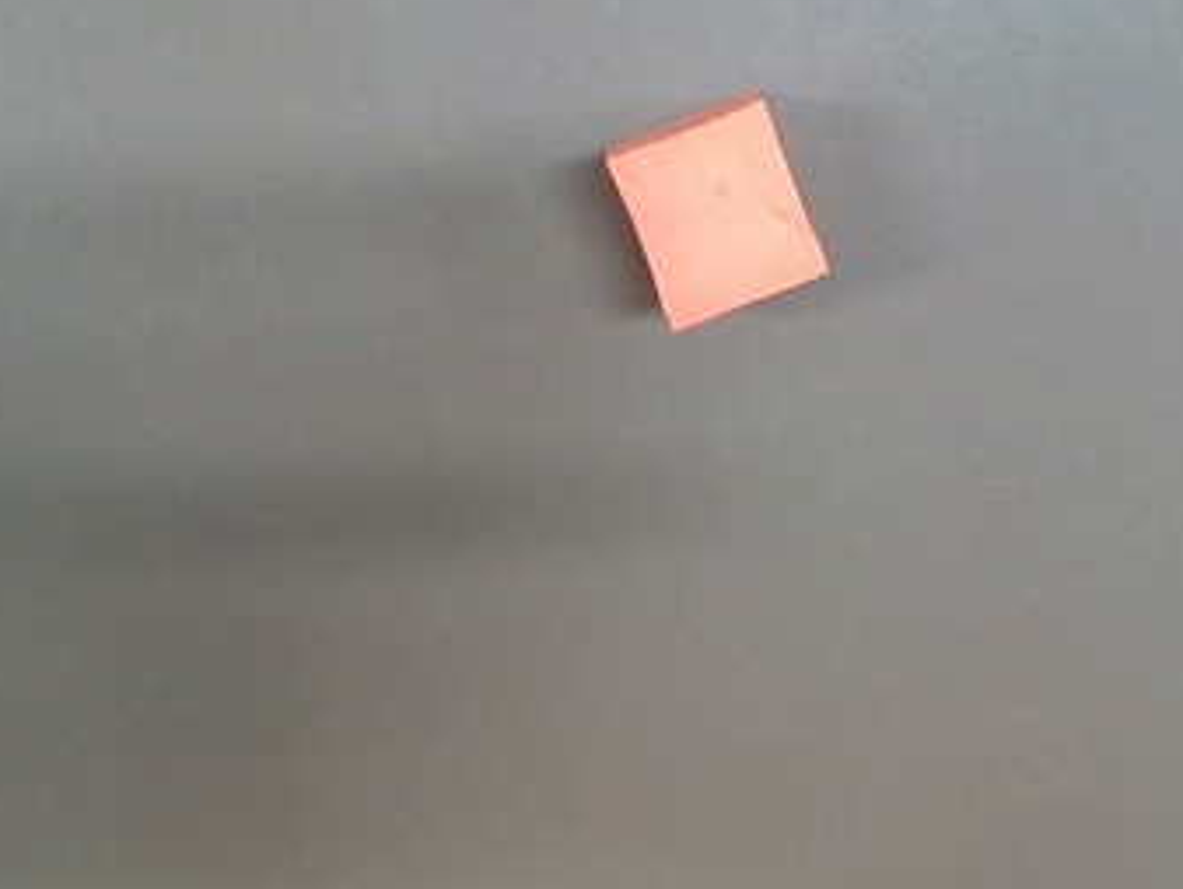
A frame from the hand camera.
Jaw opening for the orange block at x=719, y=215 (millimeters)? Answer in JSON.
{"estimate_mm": 59}

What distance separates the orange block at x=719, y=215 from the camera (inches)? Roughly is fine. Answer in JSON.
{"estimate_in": 18}

